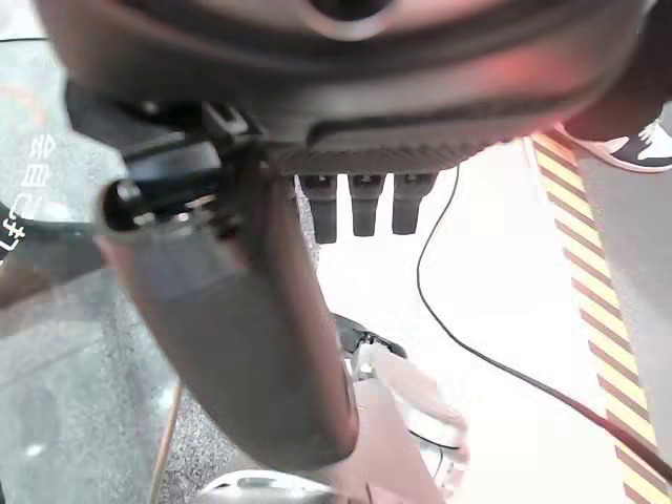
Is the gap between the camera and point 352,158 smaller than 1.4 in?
No
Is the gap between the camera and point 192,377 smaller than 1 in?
No
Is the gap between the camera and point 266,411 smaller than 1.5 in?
No
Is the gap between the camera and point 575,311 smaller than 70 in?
Yes
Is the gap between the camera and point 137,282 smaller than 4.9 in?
Yes
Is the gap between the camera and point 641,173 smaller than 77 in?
Yes
